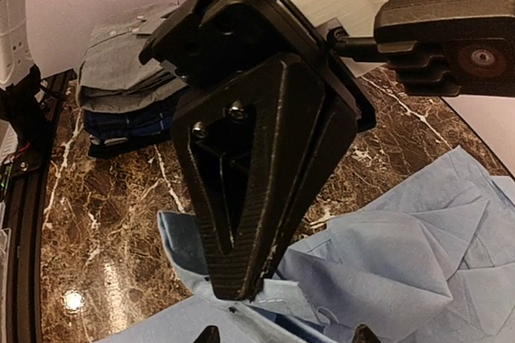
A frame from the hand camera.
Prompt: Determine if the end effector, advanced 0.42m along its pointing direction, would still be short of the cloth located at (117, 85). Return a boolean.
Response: False

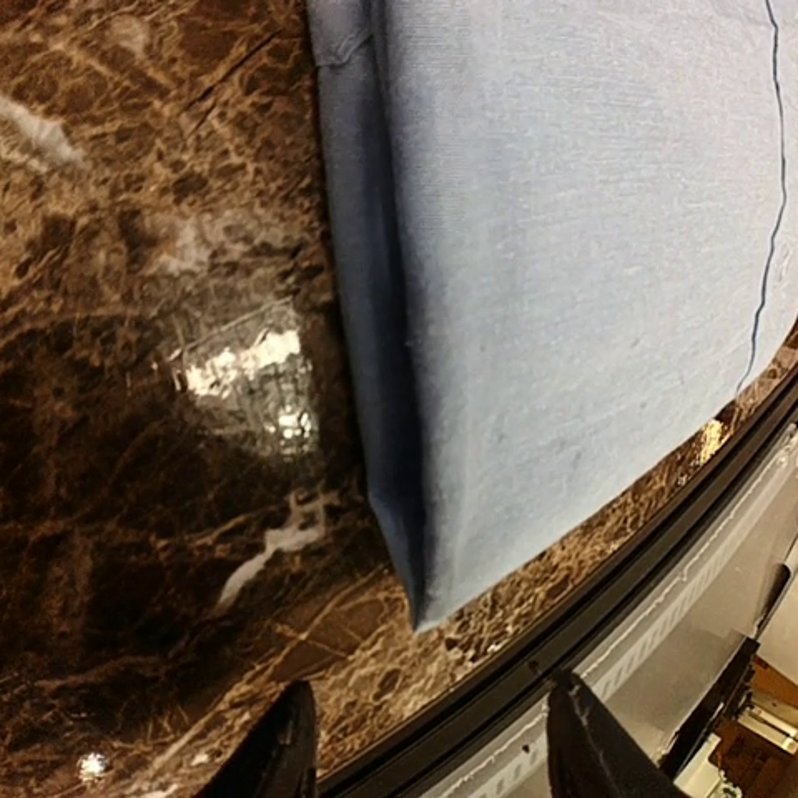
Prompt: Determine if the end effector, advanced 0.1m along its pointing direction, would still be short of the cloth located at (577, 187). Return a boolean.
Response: False

